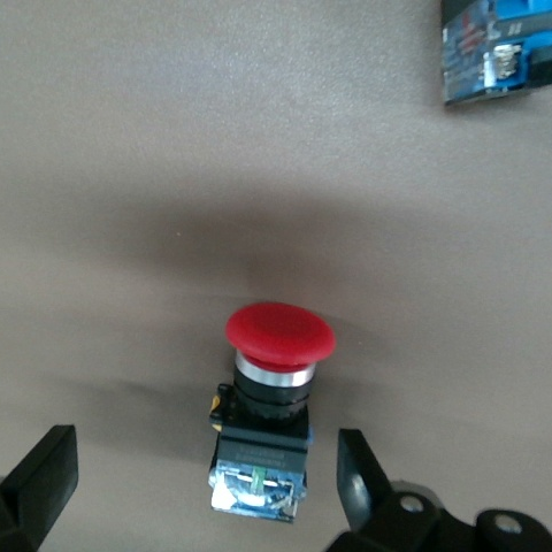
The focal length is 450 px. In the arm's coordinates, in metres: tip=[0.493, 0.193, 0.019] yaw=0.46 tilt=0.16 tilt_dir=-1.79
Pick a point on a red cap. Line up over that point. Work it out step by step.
Red cap: pixel (280, 336)
Going straight down, the gripper lands at: (211, 439)
Error right in the image ~ 0.025 m
Error up in the image ~ 0.041 m
Image right, in the arm's axes = (cos(yaw), sin(yaw)) = (cos(0.46), sin(0.46)) = (0.896, 0.444)
Image up, in the arm's axes = (-sin(yaw), cos(yaw)) = (-0.444, 0.896)
Move = error right * image right + error up * image up = 0.025 * (0.896, 0.444) + 0.041 * (-0.444, 0.896) = (0.004, 0.048) m
Target = tip + move = (0.493, 0.193) + (0.004, 0.048) = (0.497, 0.241) m
Length of the move = sqrt(0.004**2 + 0.048**2) = 0.048 m
Lined up to begin with (within 0.02 m)? 0.048 >= 0.02, so no
